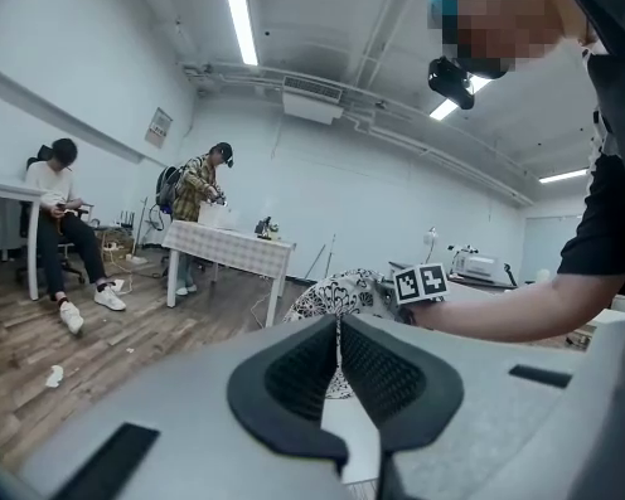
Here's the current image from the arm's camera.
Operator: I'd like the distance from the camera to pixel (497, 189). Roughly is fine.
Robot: 319 cm
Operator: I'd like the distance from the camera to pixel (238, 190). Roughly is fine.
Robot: 309 cm
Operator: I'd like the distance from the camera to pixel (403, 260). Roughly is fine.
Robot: 335 cm
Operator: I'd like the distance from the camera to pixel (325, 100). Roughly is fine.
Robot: 233 cm
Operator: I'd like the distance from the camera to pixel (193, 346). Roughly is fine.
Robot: 113 cm
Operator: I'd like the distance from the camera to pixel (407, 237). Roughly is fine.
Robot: 331 cm
